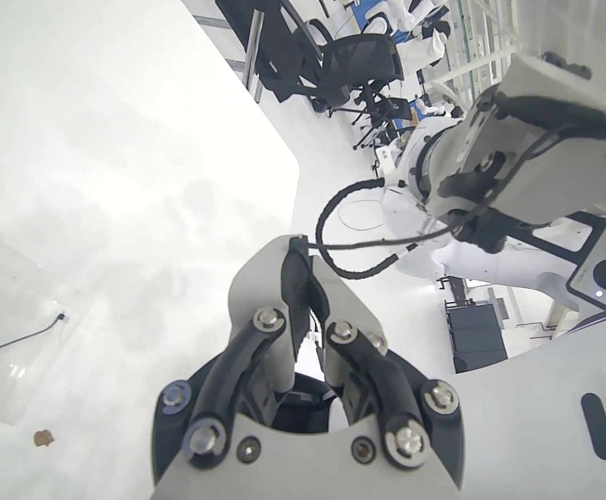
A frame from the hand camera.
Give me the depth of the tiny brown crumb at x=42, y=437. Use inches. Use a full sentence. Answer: Along the camera's viewing axis, the tiny brown crumb at x=42, y=437 is 7.2 in out.
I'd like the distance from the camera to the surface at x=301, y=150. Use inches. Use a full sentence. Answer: The z-distance from the camera to the surface at x=301, y=150 is 95.2 in.
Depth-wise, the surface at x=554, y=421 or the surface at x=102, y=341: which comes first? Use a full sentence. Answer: Of the surface at x=102, y=341 and the surface at x=554, y=421, the one nearer the lens is the surface at x=102, y=341.
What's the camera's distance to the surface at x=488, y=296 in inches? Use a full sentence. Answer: Seen from the camera, the surface at x=488, y=296 lies at a depth of 187.5 in.
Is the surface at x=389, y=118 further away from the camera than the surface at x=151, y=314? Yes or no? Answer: Yes
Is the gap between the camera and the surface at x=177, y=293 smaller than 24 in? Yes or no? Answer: Yes
